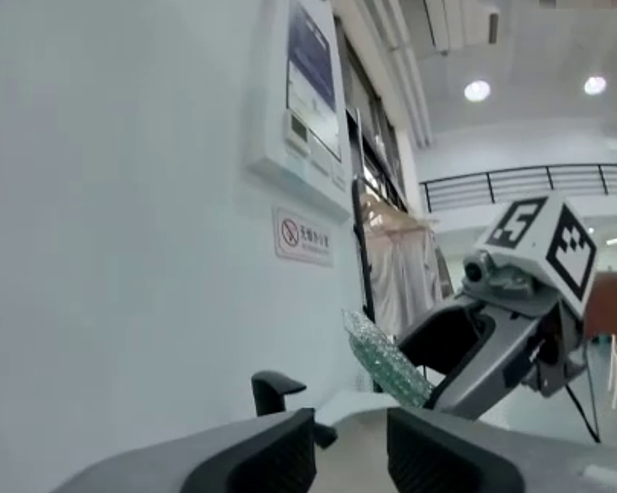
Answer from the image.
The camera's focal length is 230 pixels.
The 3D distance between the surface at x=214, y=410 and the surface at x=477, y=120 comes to 677 cm.
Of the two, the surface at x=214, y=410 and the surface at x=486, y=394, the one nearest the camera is the surface at x=486, y=394.
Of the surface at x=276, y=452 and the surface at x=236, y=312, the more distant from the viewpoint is the surface at x=236, y=312.
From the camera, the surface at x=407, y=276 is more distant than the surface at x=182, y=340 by 78 cm.
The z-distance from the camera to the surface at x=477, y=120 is 448 cm.
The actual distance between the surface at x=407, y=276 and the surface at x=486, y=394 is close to 106 cm.
